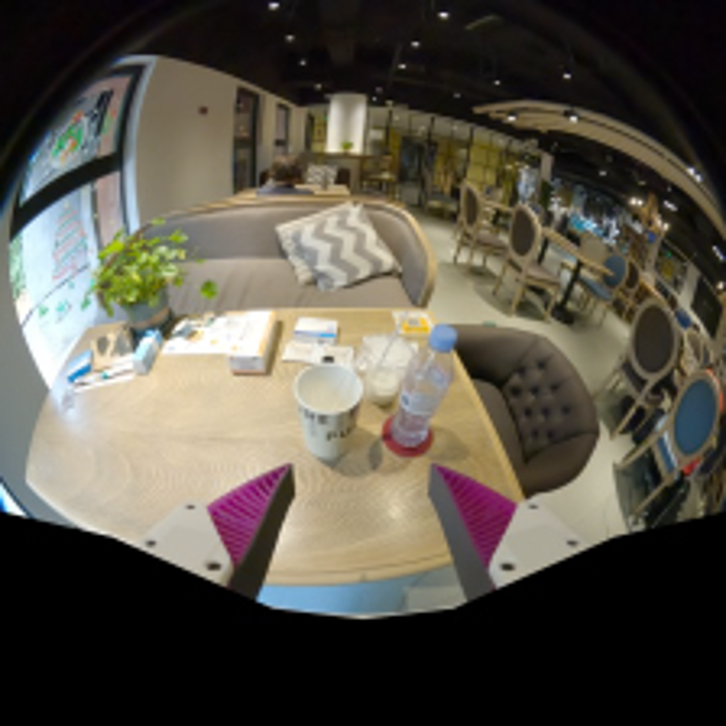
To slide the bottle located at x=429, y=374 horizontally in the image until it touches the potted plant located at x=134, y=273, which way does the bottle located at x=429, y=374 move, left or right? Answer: left
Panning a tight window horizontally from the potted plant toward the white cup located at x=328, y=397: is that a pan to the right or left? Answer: right
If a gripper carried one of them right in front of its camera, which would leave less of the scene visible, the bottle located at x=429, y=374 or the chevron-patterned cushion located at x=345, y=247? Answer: the chevron-patterned cushion
